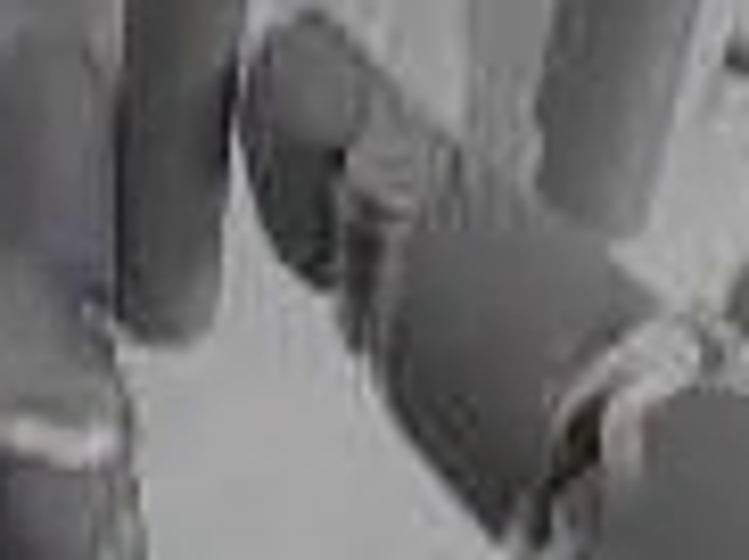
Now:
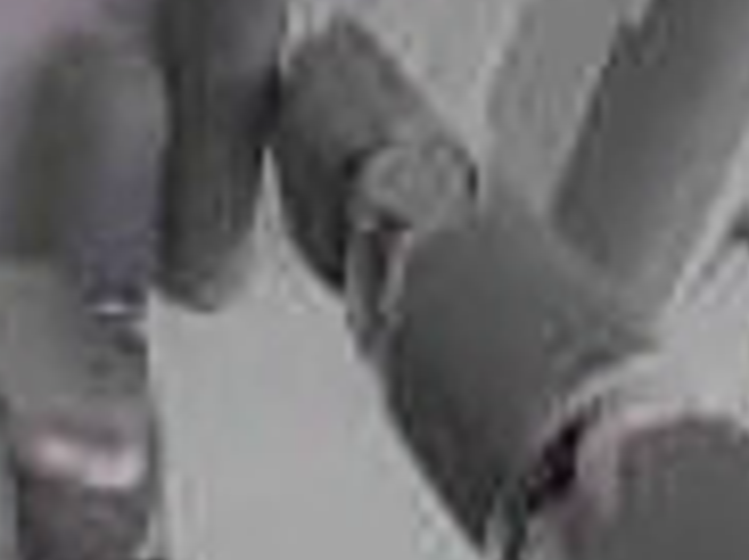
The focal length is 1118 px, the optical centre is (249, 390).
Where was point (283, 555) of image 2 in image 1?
[342, 485]
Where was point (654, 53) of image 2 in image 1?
out of view
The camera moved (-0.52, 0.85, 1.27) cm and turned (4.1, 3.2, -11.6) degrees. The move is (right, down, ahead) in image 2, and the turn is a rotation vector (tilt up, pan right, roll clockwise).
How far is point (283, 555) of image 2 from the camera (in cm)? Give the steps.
Same point in image 1: (342, 485)
Lens distortion: too large to triangulate
Estimated depth ≈ 21.3 cm
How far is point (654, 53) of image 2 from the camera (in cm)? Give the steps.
Same point in image 1: out of view, so can't triangulate
Estimated depth ≈ 15.7 cm
